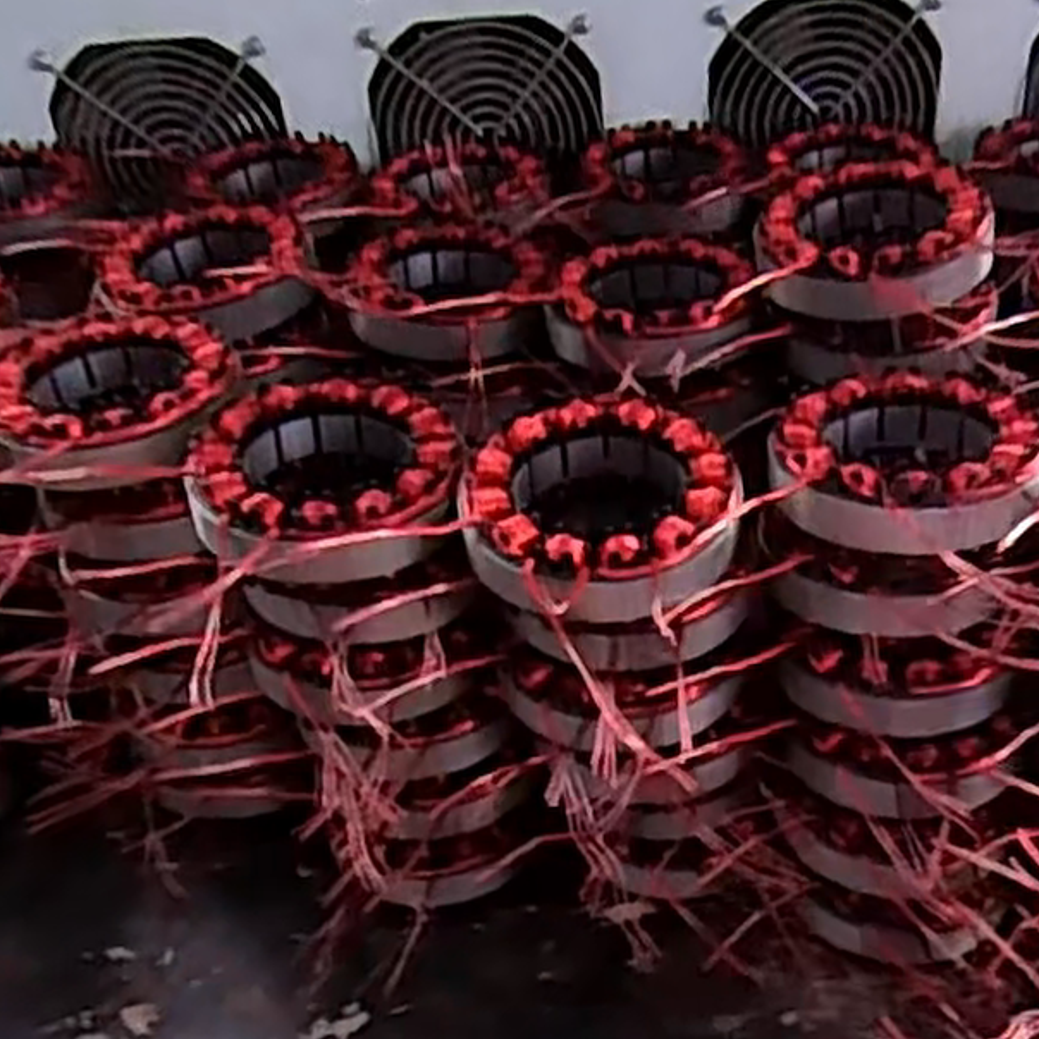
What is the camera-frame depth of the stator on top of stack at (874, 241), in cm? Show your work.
Edge pixels: (754, 250), (994, 233)
Physical span across the line of sight: about 9.1 cm
Apparent span = sqrt((994 - 754)^2 + (250 - 233)^2) = 241 px
Focal length: about 1280 px
Depth = focal length * physical span / apparent span = 1280 * 9.1 / 241 = 48.3 cm
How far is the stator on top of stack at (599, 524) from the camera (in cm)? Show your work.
Edge pixels: (458, 500), (741, 500)
Physical span across the line of sight: about 9.0 cm
Apparent span = 741 - 458 = 283 px
Depth = focal length * physical span / apparent span = 1280 * 9.0 / 283 = 40.7 cm
